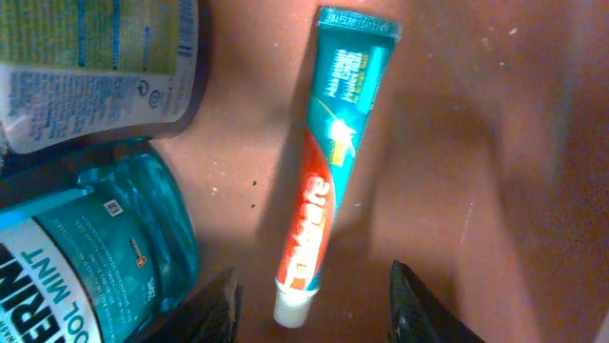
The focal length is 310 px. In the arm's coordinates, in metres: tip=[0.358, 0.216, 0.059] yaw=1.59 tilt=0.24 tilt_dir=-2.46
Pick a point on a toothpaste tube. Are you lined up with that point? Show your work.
Toothpaste tube: at (358, 38)
Spot straight below the gripper: (314, 232)
Gap right in the picture ≈ 0.014 m
Gap up in the picture ≈ 0.077 m
Picture right, in the arm's axes = (cos(yaw), sin(yaw)) = (cos(1.59), sin(1.59)) = (-0.019, 1.000)
Picture up, in the arm's axes = (-sin(yaw), cos(yaw)) = (-1.000, -0.019)
Move = gap right · picture right + gap up · picture up = 0.014 · (-0.019, 1.000) + 0.077 · (-1.000, -0.019) = (-0.077, 0.013) m
Target = tip + move = (0.358, 0.216) + (-0.077, 0.013) = (0.281, 0.229) m
Length of the move = √((-0.077)² + 0.013²) = 0.078 m
Lined up (within 0.02 m)? 0.078 ≥ 0.02, so no
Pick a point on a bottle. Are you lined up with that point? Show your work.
Bottle: at (100, 252)
Spot straight below the gripper: (314, 232)
Gap right in the picture ≈ -0.074 m
Gap up in the picture ≈ 0.000 m
Picture right, in the arm's axes = (cos(yaw), sin(yaw)) = (cos(1.59), sin(1.59)) = (-0.019, 1.000)
Picture up, in the arm's axes = (-sin(yaw), cos(yaw)) = (-1.000, -0.019)
Move = gap right · picture right + gap up · picture up = -0.074 · (-0.019, 1.000) + 0.000 · (-1.000, -0.019) = (0.001, -0.074) m
Target = tip + move = (0.358, 0.216) + (0.001, -0.074) = (0.359, 0.142) m
Length of the move = √(0.001² + (-0.074)²) = 0.074 m
Lined up (within 0.02 m)? 0.074 ≥ 0.02, so no
